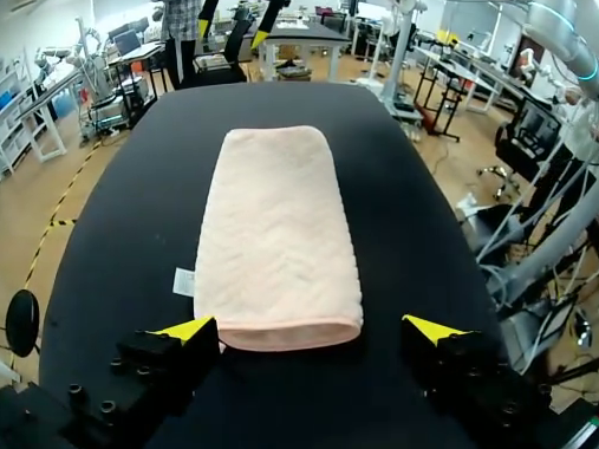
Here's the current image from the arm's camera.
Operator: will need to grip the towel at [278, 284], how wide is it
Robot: Around 6.9 in.
